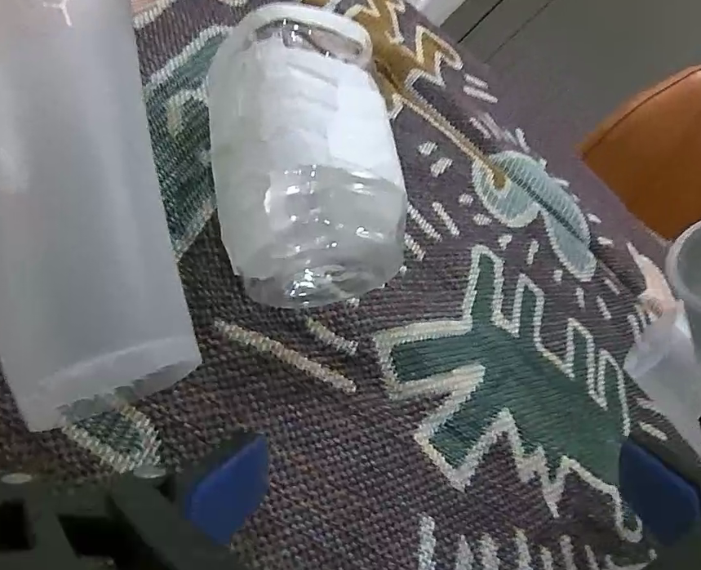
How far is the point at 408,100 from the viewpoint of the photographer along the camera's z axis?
369 millimetres

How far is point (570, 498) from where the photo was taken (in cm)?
26.2

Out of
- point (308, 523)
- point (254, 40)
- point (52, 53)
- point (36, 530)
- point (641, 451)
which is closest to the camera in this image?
point (36, 530)

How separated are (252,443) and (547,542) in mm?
169

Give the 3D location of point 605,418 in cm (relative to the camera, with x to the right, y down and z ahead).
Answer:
(14.3, 7.6, 31.5)

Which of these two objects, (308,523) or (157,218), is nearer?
(157,218)

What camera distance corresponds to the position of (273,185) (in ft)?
0.625

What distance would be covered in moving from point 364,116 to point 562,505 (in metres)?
0.193

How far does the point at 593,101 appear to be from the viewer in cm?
157.3

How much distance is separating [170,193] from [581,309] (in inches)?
10.21

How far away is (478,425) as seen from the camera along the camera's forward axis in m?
0.255

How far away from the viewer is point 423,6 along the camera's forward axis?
1547mm

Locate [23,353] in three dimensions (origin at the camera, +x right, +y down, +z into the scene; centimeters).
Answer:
(-8.1, 1.6, 13.2)

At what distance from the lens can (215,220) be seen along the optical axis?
233 millimetres

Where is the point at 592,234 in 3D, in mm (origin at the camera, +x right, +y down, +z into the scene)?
(172, -37, 410)

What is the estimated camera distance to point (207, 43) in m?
0.284

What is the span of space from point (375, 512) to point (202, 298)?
0.097m

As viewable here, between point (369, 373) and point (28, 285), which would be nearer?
point (28, 285)

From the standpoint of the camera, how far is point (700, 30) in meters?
1.338

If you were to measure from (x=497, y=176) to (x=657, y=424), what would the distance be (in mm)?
194

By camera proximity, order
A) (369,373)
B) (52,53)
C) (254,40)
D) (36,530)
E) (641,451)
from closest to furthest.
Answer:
(36,530) < (641,451) < (52,53) < (254,40) < (369,373)

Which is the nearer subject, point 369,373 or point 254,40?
point 254,40

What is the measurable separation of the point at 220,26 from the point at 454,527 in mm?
266
